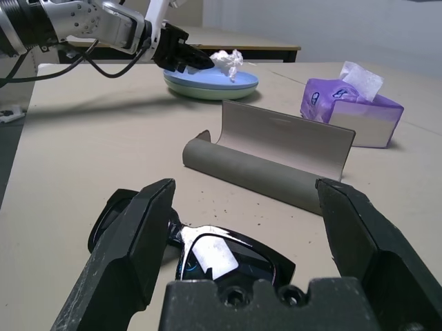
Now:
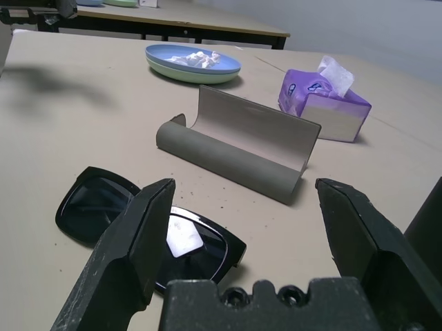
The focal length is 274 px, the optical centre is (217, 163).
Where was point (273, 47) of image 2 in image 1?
[284, 61]
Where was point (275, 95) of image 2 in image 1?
[296, 106]
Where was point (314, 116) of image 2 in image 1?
[343, 123]
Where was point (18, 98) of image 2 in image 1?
[45, 127]
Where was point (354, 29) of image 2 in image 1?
[366, 37]
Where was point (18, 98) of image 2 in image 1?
[45, 126]
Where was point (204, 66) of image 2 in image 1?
[222, 82]
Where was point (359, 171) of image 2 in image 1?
[399, 177]
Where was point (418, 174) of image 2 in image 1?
out of view
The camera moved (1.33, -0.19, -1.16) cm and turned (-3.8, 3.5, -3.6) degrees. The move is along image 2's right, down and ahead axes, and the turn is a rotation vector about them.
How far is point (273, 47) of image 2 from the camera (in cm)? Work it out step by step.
Match in image 1: (284, 61)
Lens distortion: small
Without the rotation = (284, 61) rotated by (3.8, -3.5, 3.6) degrees = (275, 45)
Parallax in x = 275 - 273 = 2 px, too small to triangulate
Estimated depth ≈ 147.3 cm
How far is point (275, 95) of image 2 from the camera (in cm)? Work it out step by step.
Match in image 1: (296, 106)
Lens distortion: small
Without the rotation = (296, 106) rotated by (3.8, -3.5, 3.6) degrees = (283, 92)
Parallax in x = 283 - 275 = 8 px, too small to triangulate
Estimated depth ≈ 52.4 cm
